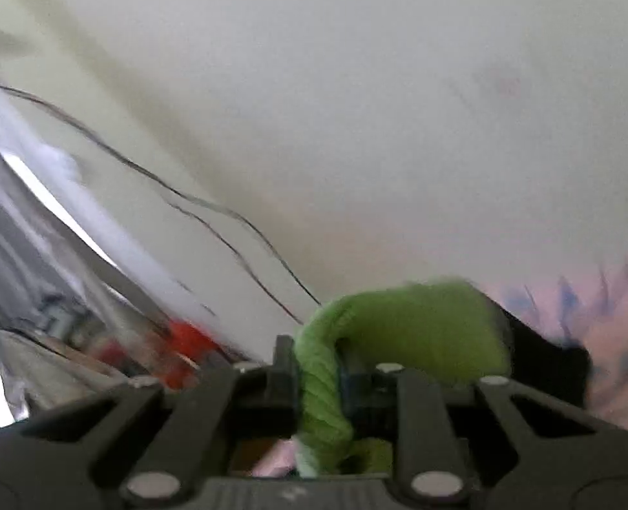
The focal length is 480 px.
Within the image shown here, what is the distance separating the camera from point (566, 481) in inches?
2.14

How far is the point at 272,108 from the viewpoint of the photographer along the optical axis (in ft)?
1.766

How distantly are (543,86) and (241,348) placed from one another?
25.47 inches

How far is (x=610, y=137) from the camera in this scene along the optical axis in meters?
0.313

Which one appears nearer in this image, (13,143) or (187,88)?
(187,88)

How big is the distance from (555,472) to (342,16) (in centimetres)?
40.1

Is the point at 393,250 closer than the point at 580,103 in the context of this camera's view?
No

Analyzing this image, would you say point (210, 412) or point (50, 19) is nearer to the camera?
point (210, 412)

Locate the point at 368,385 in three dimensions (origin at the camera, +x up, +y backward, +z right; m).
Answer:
(-0.028, -0.100, 0.012)

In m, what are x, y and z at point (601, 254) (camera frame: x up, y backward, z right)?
(-0.002, -0.382, 0.262)

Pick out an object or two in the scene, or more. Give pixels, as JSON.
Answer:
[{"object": "thin dark cable", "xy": [156, 179]}]

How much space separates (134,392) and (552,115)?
0.360 metres

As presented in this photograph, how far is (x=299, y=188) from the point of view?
640 mm

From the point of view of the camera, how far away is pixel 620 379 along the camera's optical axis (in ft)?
0.872

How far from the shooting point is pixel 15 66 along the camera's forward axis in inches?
27.81

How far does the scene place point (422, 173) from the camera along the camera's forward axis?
1.583ft

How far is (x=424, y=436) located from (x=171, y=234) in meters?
0.755

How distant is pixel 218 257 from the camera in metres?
0.796
